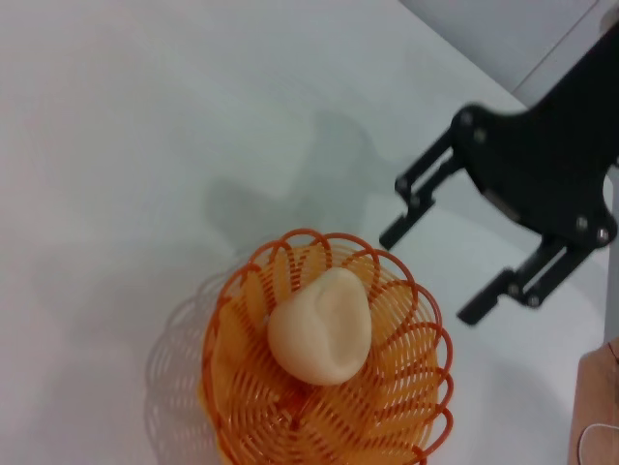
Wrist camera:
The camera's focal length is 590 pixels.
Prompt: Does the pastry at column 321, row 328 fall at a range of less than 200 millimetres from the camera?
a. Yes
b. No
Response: b

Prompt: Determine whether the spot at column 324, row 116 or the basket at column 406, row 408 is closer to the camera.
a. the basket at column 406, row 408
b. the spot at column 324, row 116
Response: a

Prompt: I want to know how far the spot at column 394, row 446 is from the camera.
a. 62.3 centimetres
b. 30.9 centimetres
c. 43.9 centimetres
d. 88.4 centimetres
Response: b

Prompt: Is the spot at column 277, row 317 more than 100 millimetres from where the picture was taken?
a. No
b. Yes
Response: b

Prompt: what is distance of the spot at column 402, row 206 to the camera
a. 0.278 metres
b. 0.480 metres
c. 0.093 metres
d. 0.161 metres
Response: b

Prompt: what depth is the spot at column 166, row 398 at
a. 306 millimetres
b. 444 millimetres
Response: a

